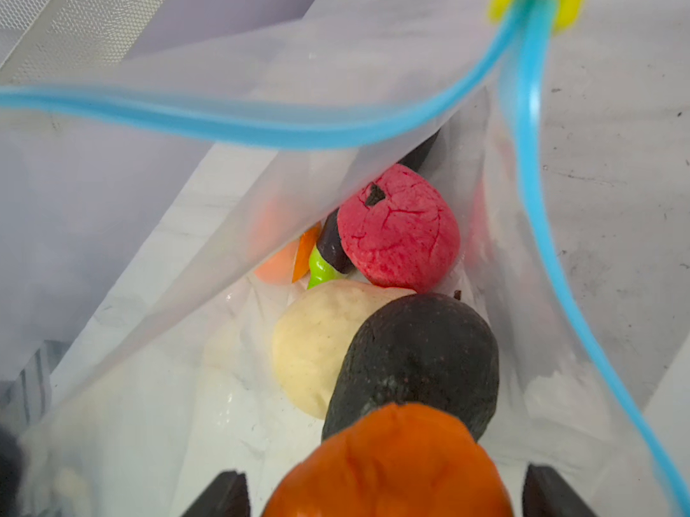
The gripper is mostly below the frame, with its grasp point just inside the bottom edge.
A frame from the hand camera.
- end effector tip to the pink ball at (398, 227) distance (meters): 0.149
